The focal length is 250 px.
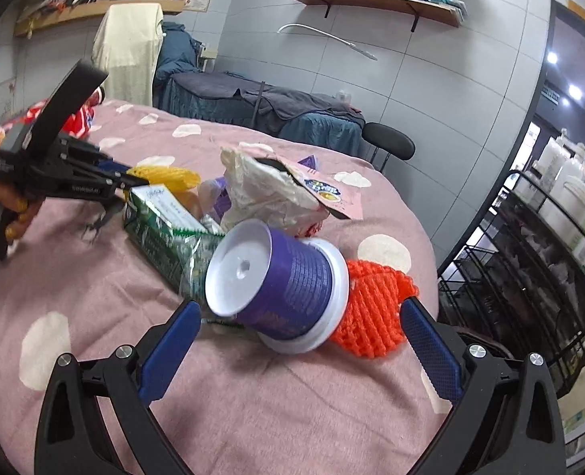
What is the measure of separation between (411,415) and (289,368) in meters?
0.10

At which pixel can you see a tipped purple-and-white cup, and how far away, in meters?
(291, 277), 0.134 meters

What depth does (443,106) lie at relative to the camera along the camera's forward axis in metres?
0.95

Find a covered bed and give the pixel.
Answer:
(255, 97)

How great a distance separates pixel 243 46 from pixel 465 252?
8.501ft

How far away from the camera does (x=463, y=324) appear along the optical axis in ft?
1.89

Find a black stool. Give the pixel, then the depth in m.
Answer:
(387, 141), 1.141 m

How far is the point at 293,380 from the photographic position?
0.462 feet

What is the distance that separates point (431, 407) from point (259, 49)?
2.51 m

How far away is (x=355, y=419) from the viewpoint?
0.12 m

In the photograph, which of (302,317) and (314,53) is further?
(314,53)

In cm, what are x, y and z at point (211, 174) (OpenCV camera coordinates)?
(-12.1, -9.3, 34.6)

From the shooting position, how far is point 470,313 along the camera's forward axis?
57.6 cm

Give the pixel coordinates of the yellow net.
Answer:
(175, 175)

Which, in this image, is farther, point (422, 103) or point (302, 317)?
point (422, 103)

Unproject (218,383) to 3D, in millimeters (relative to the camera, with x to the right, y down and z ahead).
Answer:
(-46, 90, 128)

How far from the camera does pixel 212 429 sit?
9.7 cm

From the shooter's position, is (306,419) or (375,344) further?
(375,344)

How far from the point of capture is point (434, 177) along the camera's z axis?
3.657 ft

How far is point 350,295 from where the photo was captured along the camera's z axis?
0.512 feet

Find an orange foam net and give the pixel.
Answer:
[375, 309]

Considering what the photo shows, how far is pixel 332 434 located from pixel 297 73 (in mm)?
1986
